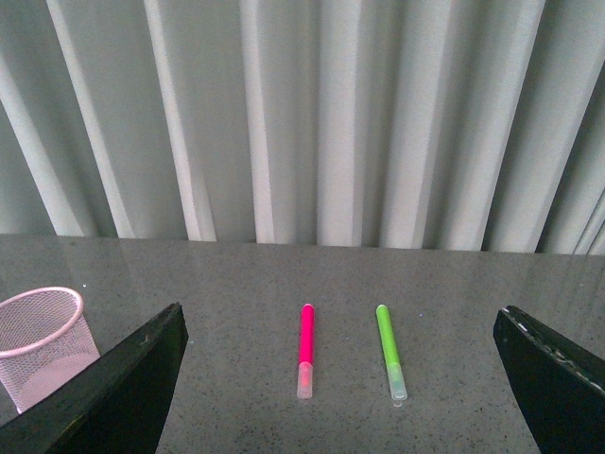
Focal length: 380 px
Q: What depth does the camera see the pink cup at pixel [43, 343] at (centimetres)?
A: Roughly 29.7 centimetres
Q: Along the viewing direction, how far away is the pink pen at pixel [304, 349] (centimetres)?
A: Roughly 42.5 centimetres
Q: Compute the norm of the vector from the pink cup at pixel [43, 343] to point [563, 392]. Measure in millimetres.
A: Roughly 346 millimetres
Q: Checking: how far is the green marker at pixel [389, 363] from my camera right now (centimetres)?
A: Roughly 41.1 centimetres
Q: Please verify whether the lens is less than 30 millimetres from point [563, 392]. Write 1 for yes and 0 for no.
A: 0
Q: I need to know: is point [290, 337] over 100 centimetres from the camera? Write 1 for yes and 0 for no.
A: 0
